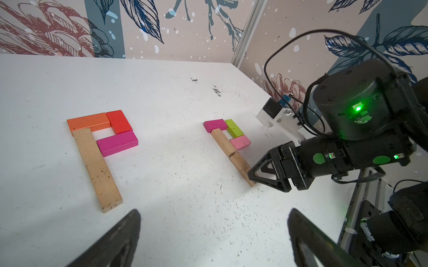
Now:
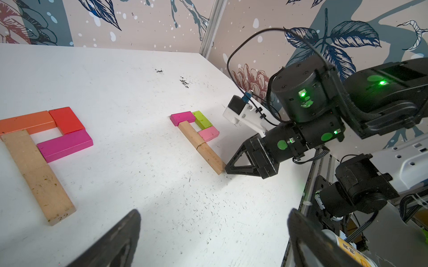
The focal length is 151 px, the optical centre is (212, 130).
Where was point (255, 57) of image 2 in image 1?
[290, 67]
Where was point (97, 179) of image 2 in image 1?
[140, 176]
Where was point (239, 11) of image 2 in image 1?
[275, 21]
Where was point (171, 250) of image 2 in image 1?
[202, 255]
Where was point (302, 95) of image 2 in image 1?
[357, 109]
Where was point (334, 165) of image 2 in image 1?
[384, 190]
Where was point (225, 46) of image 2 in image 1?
[258, 56]
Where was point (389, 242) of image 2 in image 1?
out of view
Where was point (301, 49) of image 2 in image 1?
[345, 58]
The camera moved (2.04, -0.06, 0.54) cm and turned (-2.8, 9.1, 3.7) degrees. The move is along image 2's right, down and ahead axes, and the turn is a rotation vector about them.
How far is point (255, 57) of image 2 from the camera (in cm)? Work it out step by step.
Match in image 1: (290, 67)
Lens distortion: small, but non-square pixels can throw off triangulation
Depth by eye ≈ 68.1 cm
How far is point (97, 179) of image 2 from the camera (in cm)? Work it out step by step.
Match in image 1: (140, 176)
Lens distortion: small
With the camera's turn undone = (140, 176) rotated by (2.8, -9.1, -3.7) degrees = (113, 178)
Disparity in x = 113 - 97 = 16 px
Pixels from centre = 113 - 212 = -99 px
Depth = (focal length · move right - pixels from centre · move ahead) / disparity = (151 · 2.04 - (-99) · 0.54) / 16 = (308.04 - (-53.46)) / 16 = 361.5 / 16 = 22.6 cm
